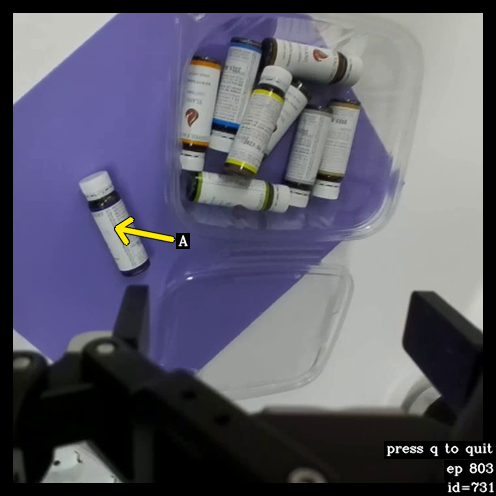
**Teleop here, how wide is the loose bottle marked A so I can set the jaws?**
2.4cm

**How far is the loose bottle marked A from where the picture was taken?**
34.0cm

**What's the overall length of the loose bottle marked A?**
7.7cm

